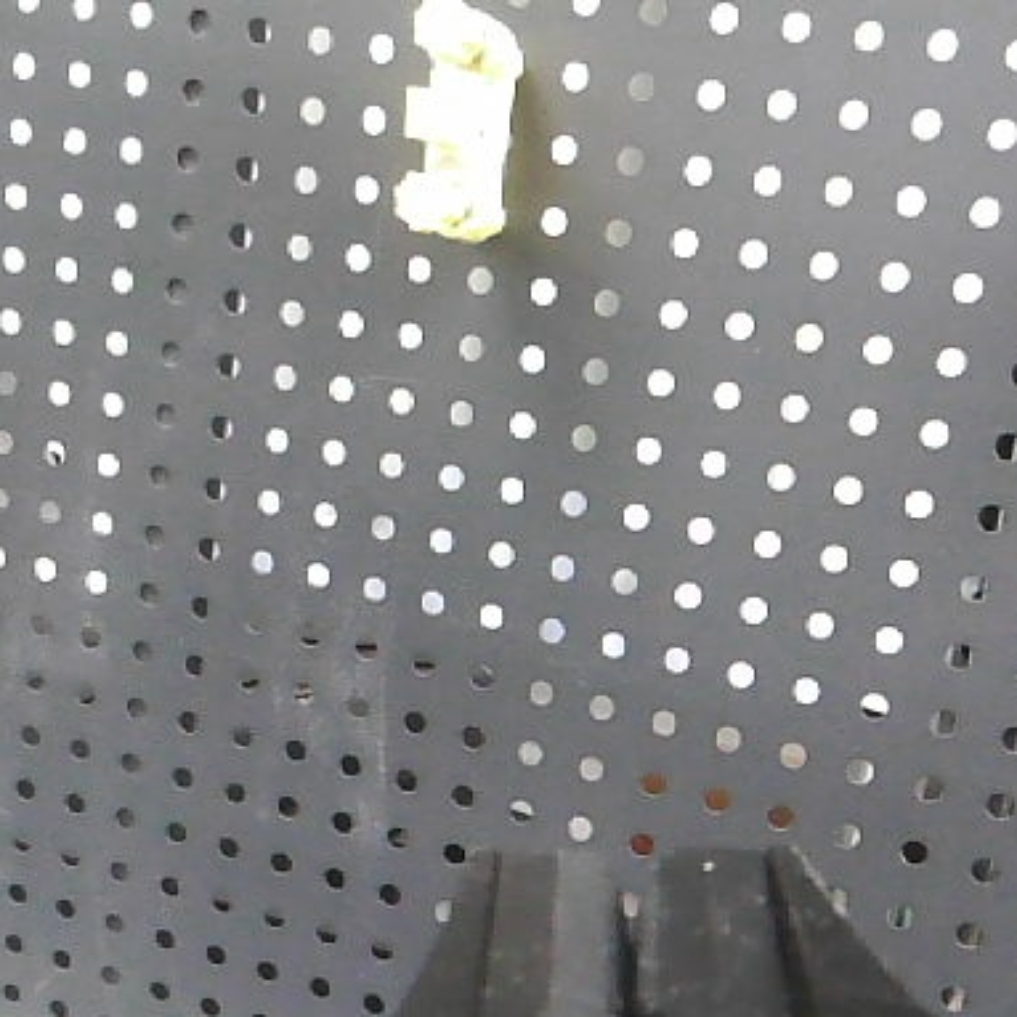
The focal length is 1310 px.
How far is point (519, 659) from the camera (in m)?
0.333
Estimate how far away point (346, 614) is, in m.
0.345
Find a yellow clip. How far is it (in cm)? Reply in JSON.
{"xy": [458, 120], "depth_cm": 28.4}
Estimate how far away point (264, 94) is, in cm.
32.8
